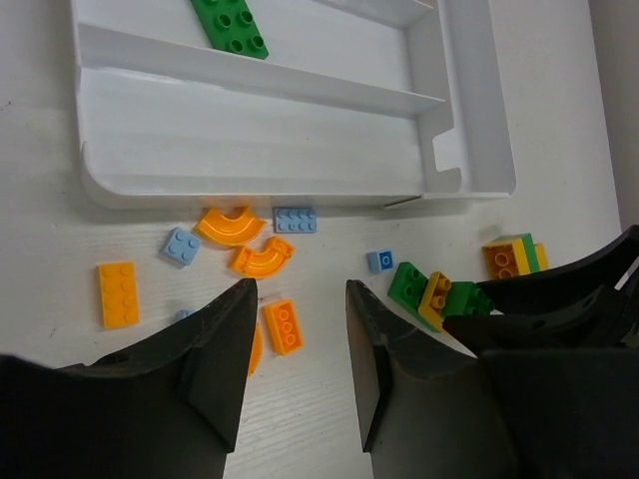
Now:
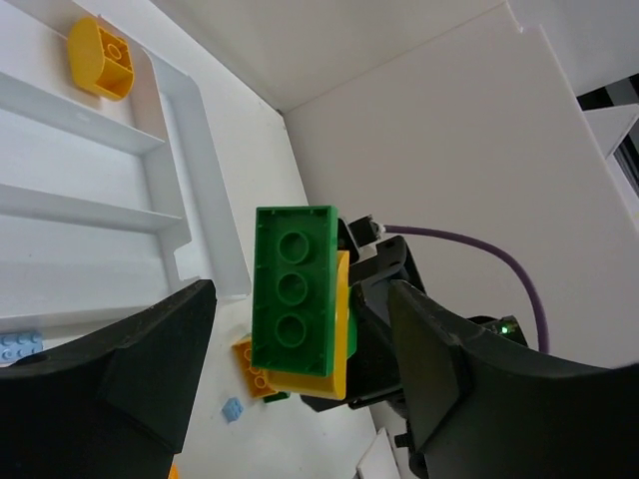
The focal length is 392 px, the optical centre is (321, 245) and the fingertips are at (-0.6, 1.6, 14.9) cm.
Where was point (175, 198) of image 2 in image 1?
[439, 76]
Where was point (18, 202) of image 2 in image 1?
[299, 85]
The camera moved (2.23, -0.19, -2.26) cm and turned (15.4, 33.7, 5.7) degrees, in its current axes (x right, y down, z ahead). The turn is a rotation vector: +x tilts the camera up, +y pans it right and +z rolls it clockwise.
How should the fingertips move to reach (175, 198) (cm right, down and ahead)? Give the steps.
Same point in image 1: (439, 76)
Lens distortion: small, but the point shifts too little to triangulate reliably
Estimated depth ≈ 36.5 cm
Right of the camera = (x - centre x) · depth / focal length = (175 - 321) · 36.5 / 392 = -13.6 cm
Down from the camera = (y - centre y) · depth / focal length = (198 - 245) · 36.5 / 392 = -4.4 cm
From the fingertips = (right, down, depth) - fingertips = (-13.6, -4.4, 36.5) - (-0.6, 1.6, 14.9) = (-13.0, -6.0, 21.6) cm
Would the fingertips close on that exact spot? no
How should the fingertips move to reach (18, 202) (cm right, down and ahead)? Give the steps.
Same point in image 1: (299, 85)
Lens distortion: small
With the camera's turn undone = (299, 85) rotated by (-15.4, -33.7, -5.7) degrees = (24, 193)
Shift in y = 193 - 202 = -9 px, too small to triangulate
Estimated depth ≈ 24.4 cm
Right of the camera ≈ -19.2 cm
Down from the camera ≈ -2.7 cm
From the fingertips = (right, down, depth) - fingertips = (-19.2, -2.7, 24.4) - (-0.6, 1.6, 14.9) = (-18.6, -4.3, 9.5) cm
Would the fingertips close on that exact spot? no
